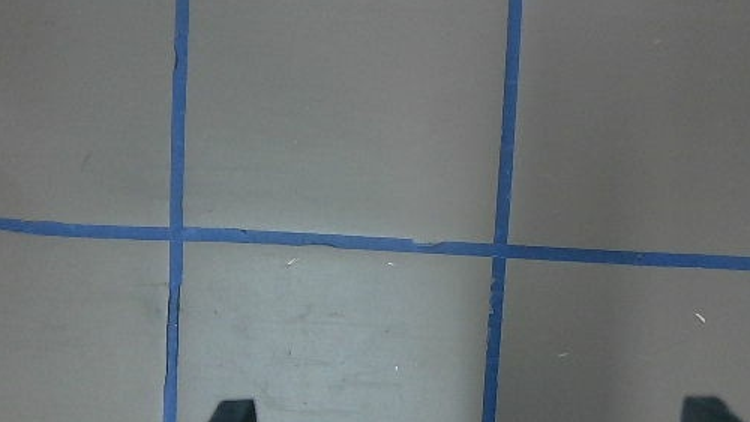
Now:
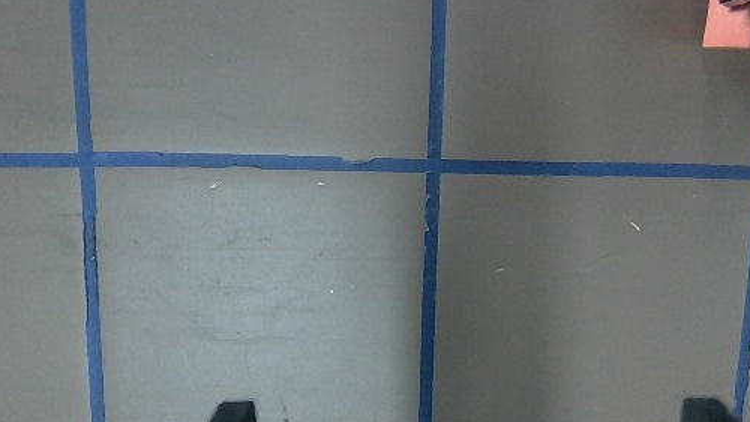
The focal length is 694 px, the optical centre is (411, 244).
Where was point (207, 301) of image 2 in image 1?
[278, 371]
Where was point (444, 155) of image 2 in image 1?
[511, 241]
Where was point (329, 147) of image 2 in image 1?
[400, 230]
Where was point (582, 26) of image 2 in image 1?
[648, 122]
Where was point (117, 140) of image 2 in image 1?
[206, 217]
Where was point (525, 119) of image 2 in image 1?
[591, 209]
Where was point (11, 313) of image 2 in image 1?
[97, 373]
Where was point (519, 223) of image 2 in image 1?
[583, 309]
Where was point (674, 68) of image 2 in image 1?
[739, 163]
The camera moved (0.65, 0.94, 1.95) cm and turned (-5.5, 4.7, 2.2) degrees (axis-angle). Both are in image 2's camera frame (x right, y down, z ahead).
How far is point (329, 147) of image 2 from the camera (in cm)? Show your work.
Match in image 1: (400, 230)
Lens distortion: small
Without the rotation = (400, 230) rotated by (5.5, -4.7, -2.2) degrees = (341, 164)
Shift in y = 164 - 147 = 17 px
Pixels from centre = 164 - 244 = -80 px
Depth = (focal length · move down - pixels from centre · move ahead) / shift = (694 · 0.94 - (-80) · 1.95) / 17 = (652.36 - (-156)) / 17 = 808.36 / 17 = 47.6 cm
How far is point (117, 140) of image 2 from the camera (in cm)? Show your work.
Match in image 1: (206, 217)
Lens distortion: small
Without the rotation = (206, 217) rotated by (5.5, -4.7, -2.2) degrees = (138, 157)
Shift in x = 138 - 117 = 21 px
Pixels from centre = 138 - 411 = -273 px
Depth = (focal length · move right - pixels from centre · move ahead) / shift = (694 · 0.65 - (-273) · 1.95) / 21 = (451.1 - (-532.35)) / 21 = 983.45 / 21 = 46.8 cm
